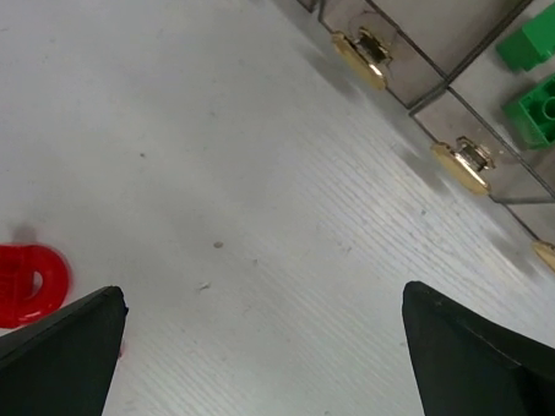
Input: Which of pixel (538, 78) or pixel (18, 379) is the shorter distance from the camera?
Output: pixel (18, 379)
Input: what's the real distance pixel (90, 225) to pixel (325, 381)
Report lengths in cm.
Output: 17 cm
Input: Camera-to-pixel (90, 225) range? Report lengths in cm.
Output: 29 cm
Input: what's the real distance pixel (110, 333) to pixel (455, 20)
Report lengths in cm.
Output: 27 cm
